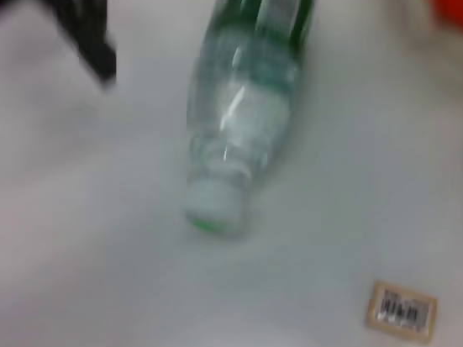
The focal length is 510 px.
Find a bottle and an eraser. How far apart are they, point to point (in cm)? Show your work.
Bottle: pixel (251, 94), depth: about 27.0 cm
Eraser: pixel (402, 308), depth: about 25.9 cm
Gap across the image: about 13.5 cm
Depth gap = 27.0 - 25.9 = 1.1 cm
Total distance = sqrt(gap across the image^2 + depth gap^2) = sqrt(13.5^2 + 1.1^2) = 13.5 cm
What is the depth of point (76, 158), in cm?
31.7
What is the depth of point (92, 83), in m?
0.341
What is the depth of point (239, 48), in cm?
27.2
